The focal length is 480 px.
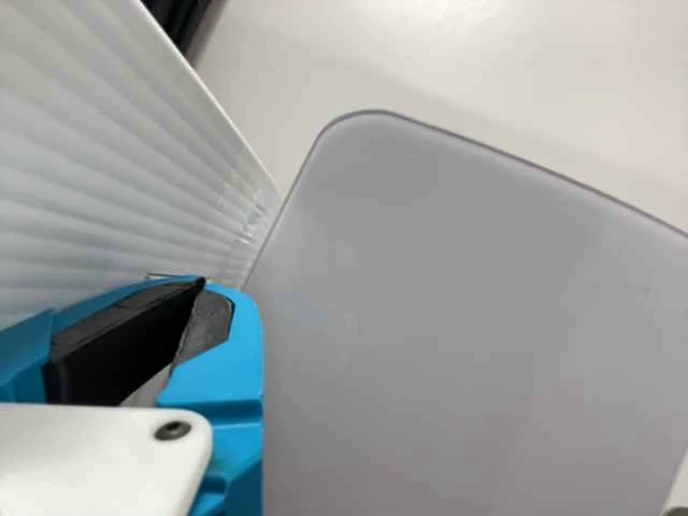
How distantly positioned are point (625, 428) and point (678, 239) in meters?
0.111

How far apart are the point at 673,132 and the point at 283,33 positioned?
1.927 ft

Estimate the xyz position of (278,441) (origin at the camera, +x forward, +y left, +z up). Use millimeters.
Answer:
(288, 38, -109)

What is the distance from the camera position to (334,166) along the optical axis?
0.298 metres

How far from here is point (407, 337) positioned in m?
0.287

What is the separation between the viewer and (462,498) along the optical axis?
27.7 centimetres

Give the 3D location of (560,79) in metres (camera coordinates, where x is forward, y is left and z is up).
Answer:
(0.701, -0.312, 0.256)

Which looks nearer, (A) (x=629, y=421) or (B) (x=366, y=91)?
(A) (x=629, y=421)

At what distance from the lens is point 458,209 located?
29.0 cm

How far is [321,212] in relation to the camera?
297mm

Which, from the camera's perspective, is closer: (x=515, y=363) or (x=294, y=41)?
(x=515, y=363)

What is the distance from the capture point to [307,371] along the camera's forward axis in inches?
11.40

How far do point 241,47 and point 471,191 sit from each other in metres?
0.589

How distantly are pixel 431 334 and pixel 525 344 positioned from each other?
2.10 inches

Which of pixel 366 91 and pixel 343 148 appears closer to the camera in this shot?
pixel 343 148

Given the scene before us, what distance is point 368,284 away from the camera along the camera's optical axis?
29.1cm

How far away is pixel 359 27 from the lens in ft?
2.401

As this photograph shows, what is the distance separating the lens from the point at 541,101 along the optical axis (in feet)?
2.314

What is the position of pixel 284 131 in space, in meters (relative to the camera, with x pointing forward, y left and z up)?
(0.729, 0.089, 0.189)

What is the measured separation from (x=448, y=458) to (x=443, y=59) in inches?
23.66

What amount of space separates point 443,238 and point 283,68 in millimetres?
549
